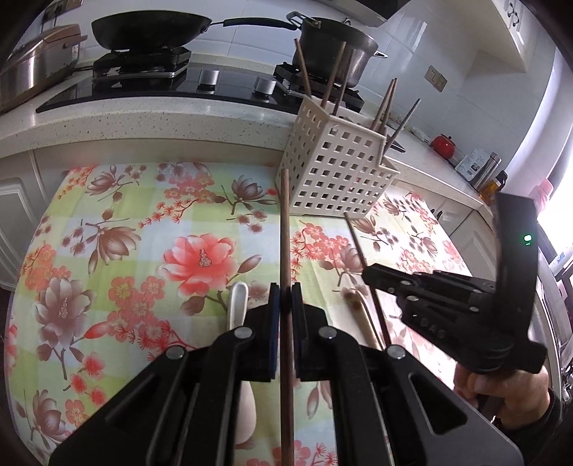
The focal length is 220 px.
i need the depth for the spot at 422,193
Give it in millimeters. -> Close to 503 mm.
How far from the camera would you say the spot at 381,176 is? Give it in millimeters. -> I'd say 277 mm.
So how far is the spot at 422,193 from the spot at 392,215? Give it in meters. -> Straight line: 0.190 m.
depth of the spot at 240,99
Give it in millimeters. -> 287 mm from the camera.
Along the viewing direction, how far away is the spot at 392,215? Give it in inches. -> That's 16.2 in.
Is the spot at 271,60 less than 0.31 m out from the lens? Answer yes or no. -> no
